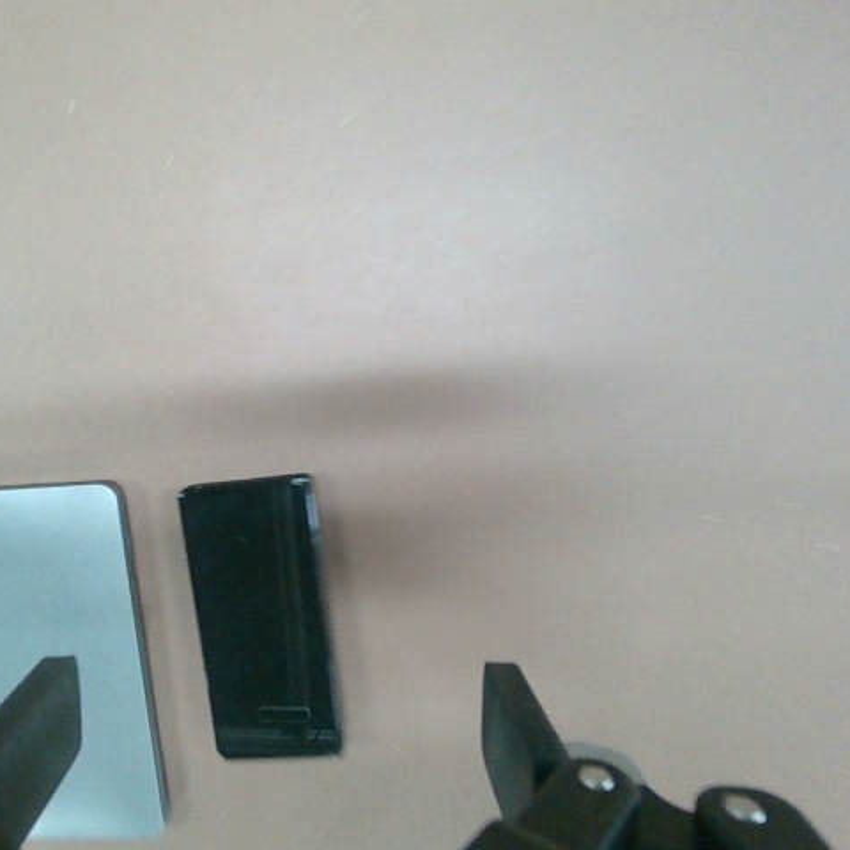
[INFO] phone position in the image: (262, 611)
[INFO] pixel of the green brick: No green brick visible
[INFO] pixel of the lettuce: No lettuce visible
